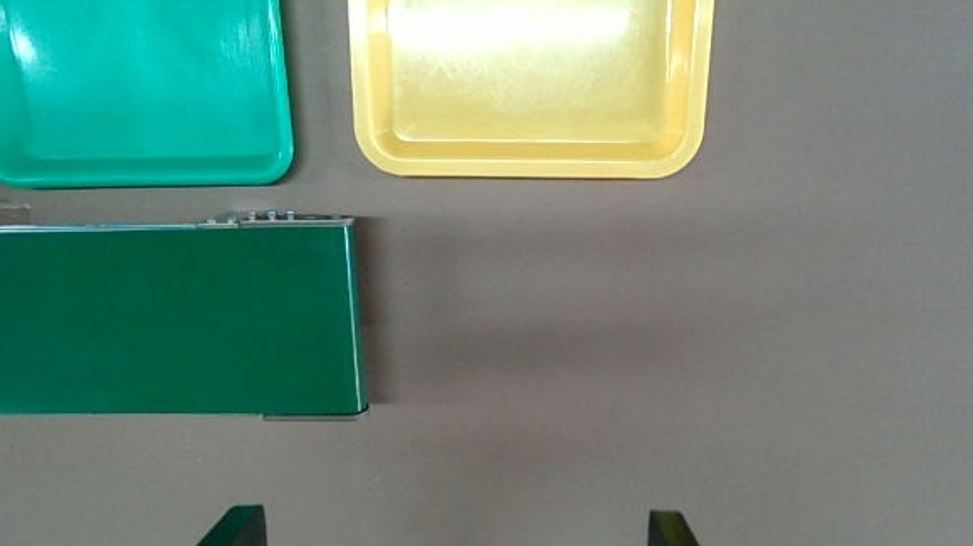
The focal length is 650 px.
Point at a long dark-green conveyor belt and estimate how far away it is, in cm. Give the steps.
Pixel: (152, 321)
Edge pixels: (166, 225), (166, 412)
Size in the image = 412 - 225 = 187 px
Actual size ≈ 15.0 cm
Distance = focal length × actual size / size in the image = 650 × 15.0 / 187 = 52.1 cm
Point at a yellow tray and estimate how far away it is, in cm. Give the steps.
Pixel: (530, 153)
Edge pixels: (350, 31), (711, 31)
Size in the image = 711 - 350 = 361 px
Actual size ≈ 26.5 cm
Distance = focal length × actual size / size in the image = 650 × 26.5 / 361 = 47.7 cm
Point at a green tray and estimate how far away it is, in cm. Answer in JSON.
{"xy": [135, 163], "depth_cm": 52.6}
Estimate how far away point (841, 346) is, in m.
0.560
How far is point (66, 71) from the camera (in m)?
0.513
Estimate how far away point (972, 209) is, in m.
0.526
